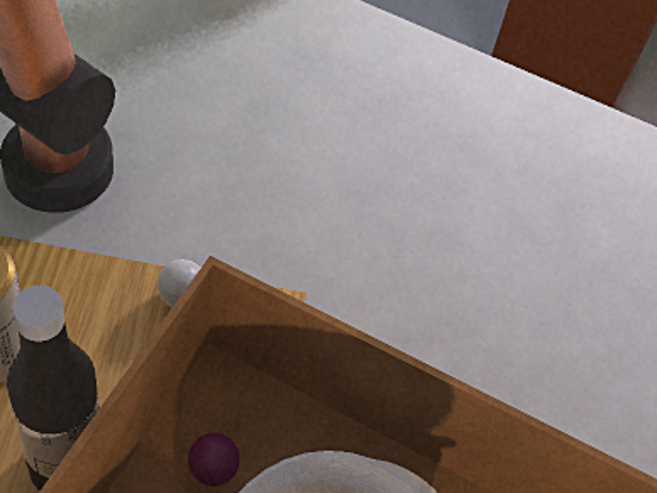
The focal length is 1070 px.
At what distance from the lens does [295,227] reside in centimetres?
98.1

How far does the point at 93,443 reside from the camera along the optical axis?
2.377 feet

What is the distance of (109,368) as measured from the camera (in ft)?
2.870

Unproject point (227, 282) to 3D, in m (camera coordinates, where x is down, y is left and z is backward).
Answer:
(0.027, 0.077, -0.810)

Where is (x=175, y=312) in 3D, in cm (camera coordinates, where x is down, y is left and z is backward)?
(4.8, 11.2, -77.4)

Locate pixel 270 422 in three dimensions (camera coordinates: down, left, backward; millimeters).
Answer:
(141, 47, -862)

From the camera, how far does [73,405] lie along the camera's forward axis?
2.287 ft

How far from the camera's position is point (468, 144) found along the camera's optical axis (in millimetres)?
1065

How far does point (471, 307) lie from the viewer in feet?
3.130

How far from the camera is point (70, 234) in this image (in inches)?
37.29

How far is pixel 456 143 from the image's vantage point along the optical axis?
3.492 feet

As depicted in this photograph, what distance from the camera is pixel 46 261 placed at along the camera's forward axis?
927mm
